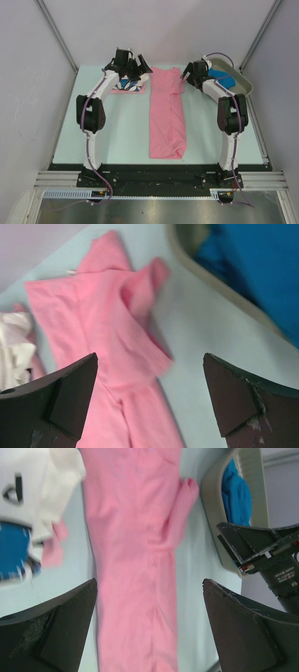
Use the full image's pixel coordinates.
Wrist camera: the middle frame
- Can you tell how far the bunched sleeve at (145, 284) is from the camera? [metres] Just the number.
= 0.218
- What is the Euclidean distance between the surface at (167, 365) and the bunched sleeve at (145, 284)? [metres] Just the number.
= 0.102
- How far does the surface at (279, 419) lie from the point of view of this shot? [metres] Just the number.
= 0.062
- Is the surface at (78, 322) or is the surface at (216, 400) the farther one from the camera?
= surface at (78, 322)
- Tell me if the surface at (4, 378) is nearer to the camera than 0.5 m. Return a boolean.
= true
